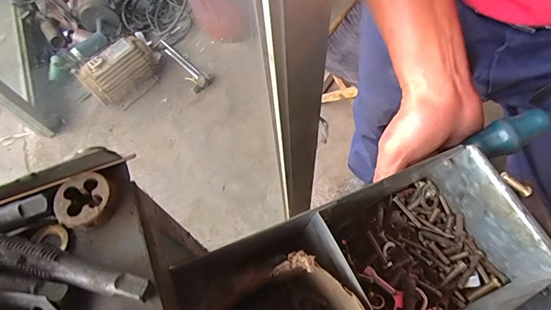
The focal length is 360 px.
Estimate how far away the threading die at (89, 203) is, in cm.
18.8
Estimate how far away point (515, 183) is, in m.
0.276
